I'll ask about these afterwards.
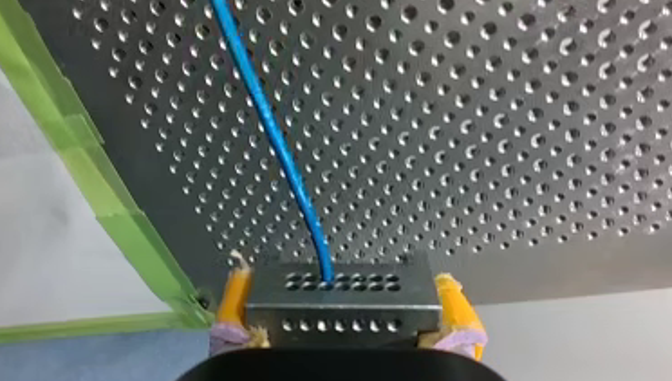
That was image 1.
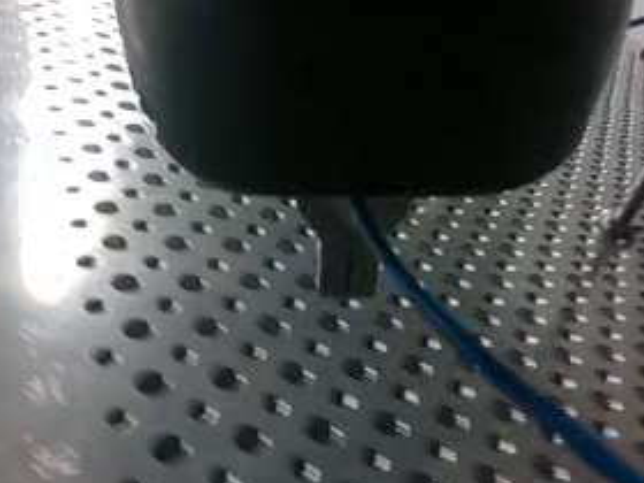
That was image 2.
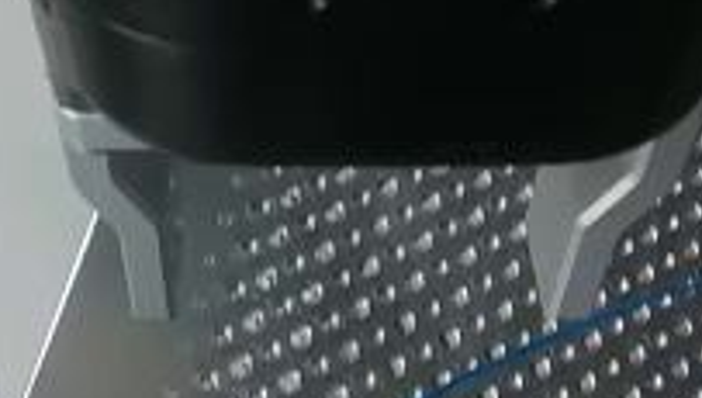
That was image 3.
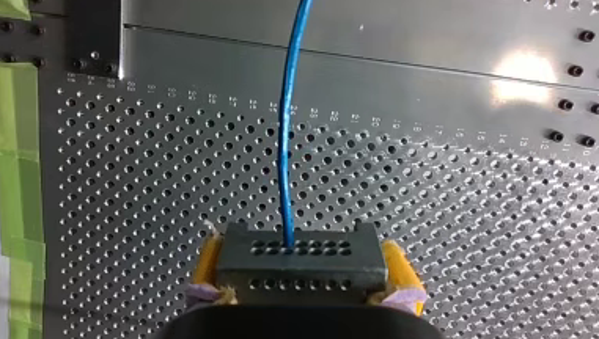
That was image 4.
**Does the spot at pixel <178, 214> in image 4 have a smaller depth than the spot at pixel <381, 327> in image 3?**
No

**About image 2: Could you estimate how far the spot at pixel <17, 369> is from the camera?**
6.5 in

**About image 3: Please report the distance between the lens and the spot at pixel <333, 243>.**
17.3 in

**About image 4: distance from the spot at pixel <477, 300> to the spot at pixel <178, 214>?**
12.9 in

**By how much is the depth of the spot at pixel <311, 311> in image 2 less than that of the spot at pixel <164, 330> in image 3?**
7.3 in

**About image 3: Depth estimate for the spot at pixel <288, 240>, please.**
17.1 in

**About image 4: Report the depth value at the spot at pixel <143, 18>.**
17.5 in

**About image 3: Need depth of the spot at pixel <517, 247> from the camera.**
18.3 in

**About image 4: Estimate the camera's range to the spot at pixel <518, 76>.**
17.2 in

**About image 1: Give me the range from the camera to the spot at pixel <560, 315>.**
19.3 in

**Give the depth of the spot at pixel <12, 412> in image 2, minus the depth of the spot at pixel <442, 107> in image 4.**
-11.5 in

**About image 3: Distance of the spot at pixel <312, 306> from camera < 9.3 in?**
No

